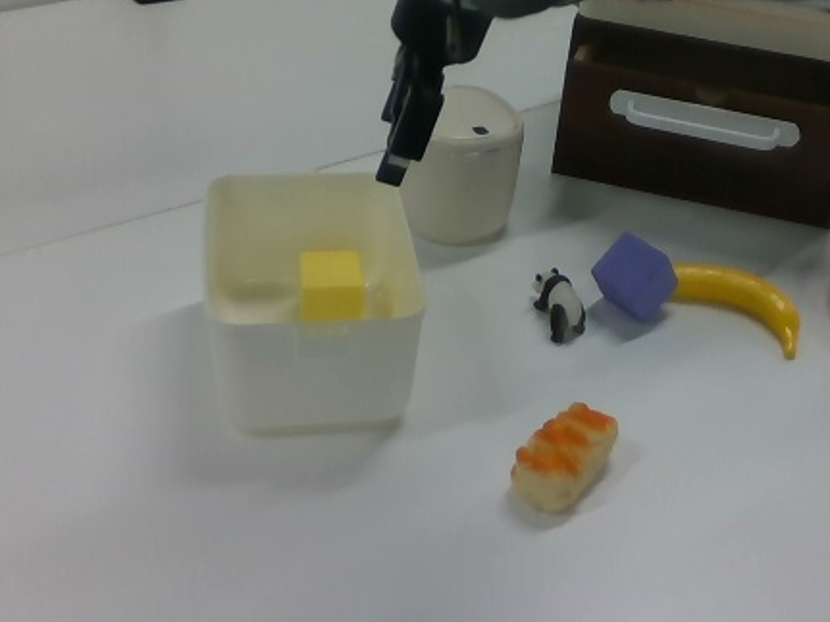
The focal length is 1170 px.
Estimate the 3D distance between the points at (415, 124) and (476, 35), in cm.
8.3
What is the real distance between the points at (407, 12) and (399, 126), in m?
0.087
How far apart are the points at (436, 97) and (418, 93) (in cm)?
1.4
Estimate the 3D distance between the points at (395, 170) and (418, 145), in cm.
4.4
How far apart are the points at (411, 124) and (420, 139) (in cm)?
1.5
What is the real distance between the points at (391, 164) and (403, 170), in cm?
1.5
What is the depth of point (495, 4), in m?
0.745
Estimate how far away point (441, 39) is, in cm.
89.4
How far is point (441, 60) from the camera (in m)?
0.906
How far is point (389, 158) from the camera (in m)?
0.939
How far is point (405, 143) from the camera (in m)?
0.917
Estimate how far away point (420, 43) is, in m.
0.900
